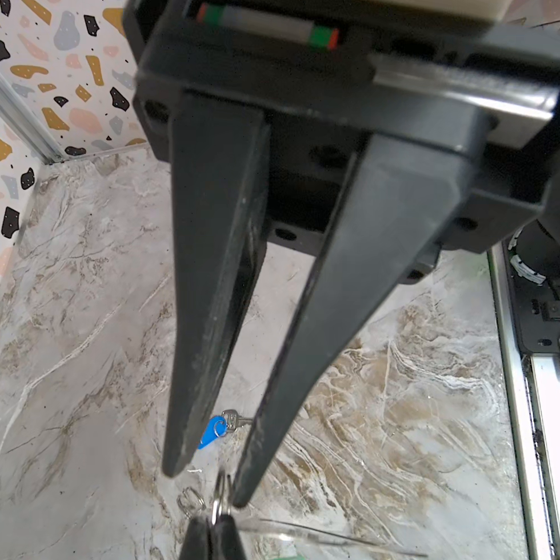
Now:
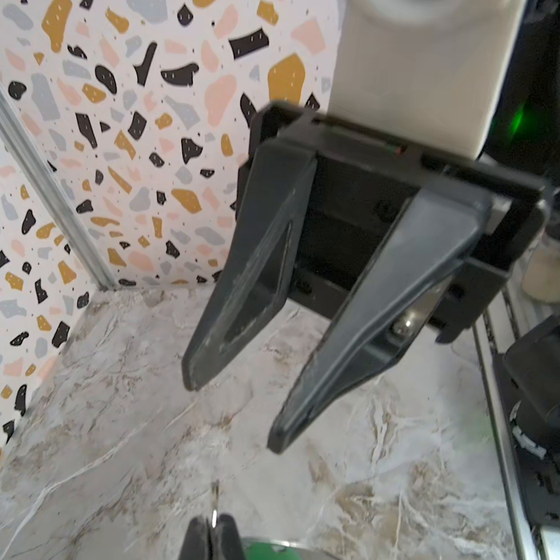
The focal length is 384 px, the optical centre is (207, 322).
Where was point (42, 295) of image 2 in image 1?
out of view
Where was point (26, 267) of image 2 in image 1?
out of view
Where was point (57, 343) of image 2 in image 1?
[8, 232]
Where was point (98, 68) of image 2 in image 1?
out of view
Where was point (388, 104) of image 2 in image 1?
out of view
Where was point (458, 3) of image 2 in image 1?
out of view
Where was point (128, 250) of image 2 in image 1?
[67, 108]
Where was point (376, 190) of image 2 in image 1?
moved
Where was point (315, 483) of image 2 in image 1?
hidden
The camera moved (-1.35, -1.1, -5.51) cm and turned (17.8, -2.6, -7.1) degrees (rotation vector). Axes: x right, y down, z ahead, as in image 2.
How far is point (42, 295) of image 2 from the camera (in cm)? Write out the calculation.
Same point in image 1: out of view, so can't triangulate
Depth ~ 77.9 cm
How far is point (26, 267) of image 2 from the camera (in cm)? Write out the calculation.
Same point in image 1: out of view, so can't triangulate
Depth ~ 74.5 cm
